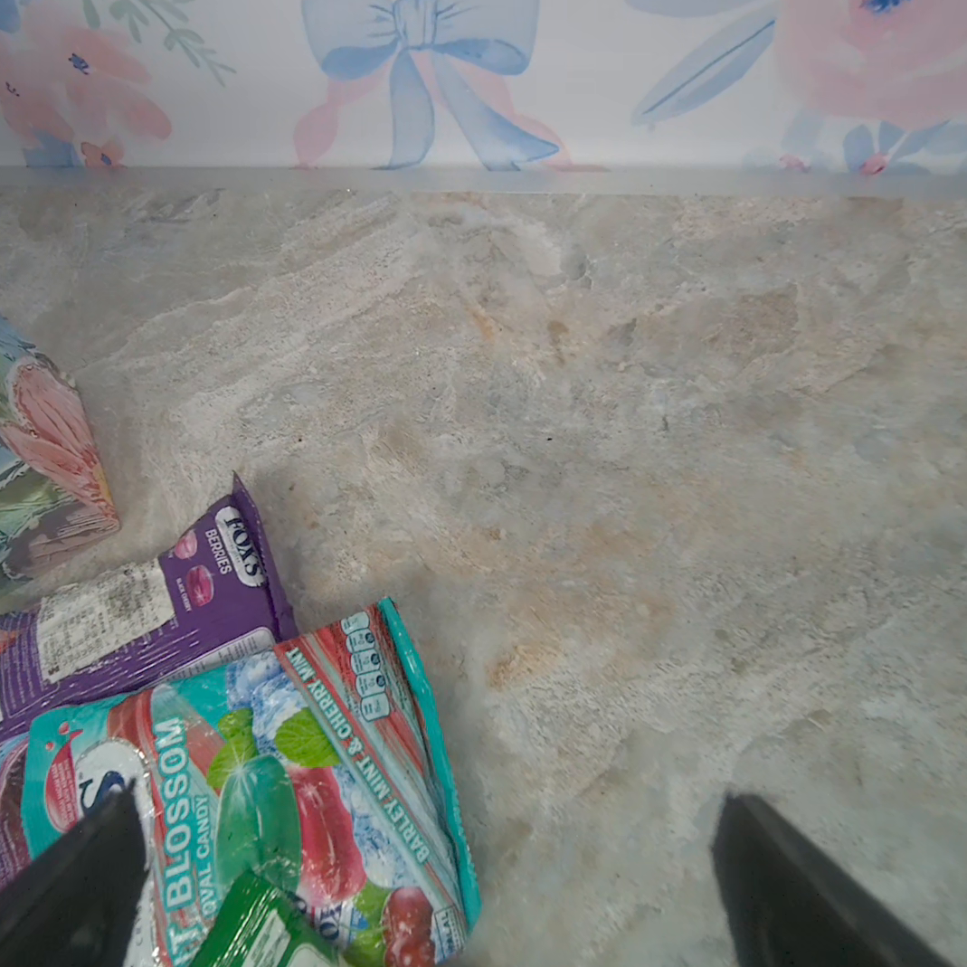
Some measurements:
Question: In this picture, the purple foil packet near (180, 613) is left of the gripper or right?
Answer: left

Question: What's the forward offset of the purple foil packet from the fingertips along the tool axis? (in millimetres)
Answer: 156 mm

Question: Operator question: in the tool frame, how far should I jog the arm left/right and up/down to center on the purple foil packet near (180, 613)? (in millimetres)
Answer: left: 109 mm, then down: 83 mm

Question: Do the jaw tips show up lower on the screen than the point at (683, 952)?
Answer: no

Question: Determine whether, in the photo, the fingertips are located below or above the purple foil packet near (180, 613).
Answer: below

